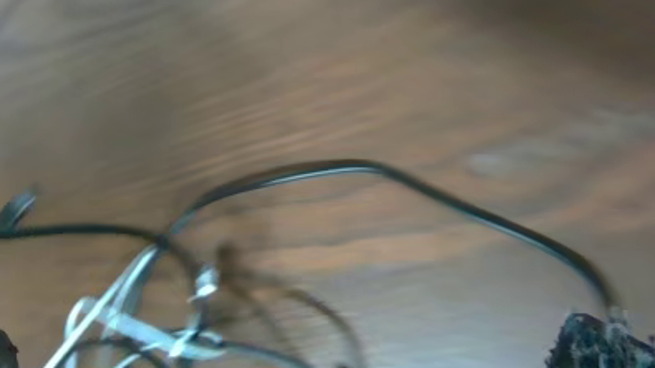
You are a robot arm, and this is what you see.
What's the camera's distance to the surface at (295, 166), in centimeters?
Somewhere near 31.2 centimeters.

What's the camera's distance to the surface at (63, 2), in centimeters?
Somewhere near 39.4 centimeters.

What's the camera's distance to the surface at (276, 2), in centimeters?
Somewhere near 32.7 centimeters.

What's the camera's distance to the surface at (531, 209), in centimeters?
Somewhere near 26.7 centimeters.

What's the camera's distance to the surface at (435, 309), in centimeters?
Somewhere near 27.8 centimeters.

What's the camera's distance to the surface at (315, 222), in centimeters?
Somewhere near 30.5 centimeters.

